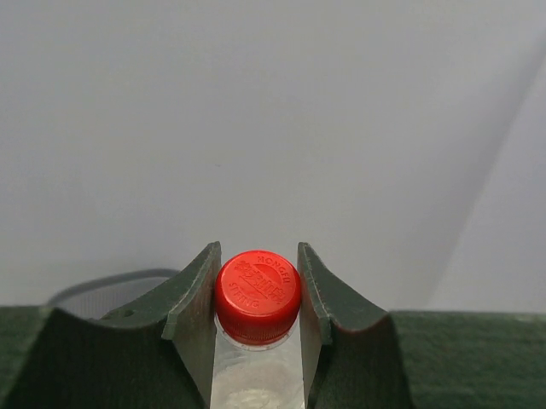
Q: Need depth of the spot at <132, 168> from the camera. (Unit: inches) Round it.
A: approx. 21 inches
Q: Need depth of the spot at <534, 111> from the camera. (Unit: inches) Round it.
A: approx. 27 inches
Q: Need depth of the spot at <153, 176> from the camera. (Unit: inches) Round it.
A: approx. 22 inches
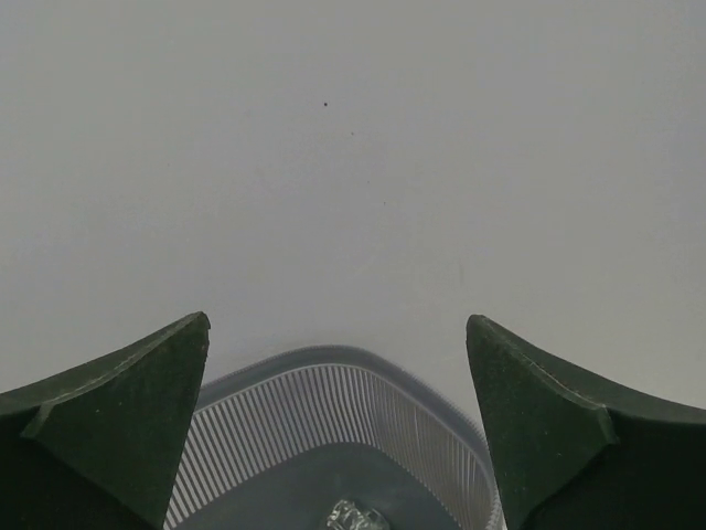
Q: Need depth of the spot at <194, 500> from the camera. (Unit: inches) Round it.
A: approx. 14 inches
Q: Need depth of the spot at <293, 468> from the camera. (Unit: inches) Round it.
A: approx. 15 inches
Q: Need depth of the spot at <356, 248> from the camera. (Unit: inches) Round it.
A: approx. 14 inches
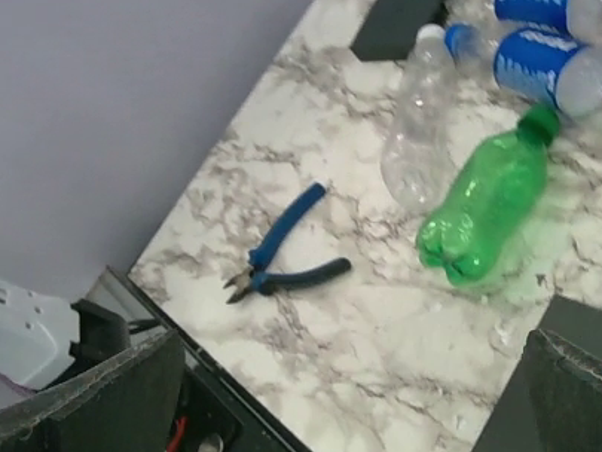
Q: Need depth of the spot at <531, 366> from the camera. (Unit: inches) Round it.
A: approx. 5 inches
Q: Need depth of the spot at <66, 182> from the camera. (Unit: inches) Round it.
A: approx. 30 inches
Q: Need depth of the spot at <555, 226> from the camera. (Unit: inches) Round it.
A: approx. 17 inches
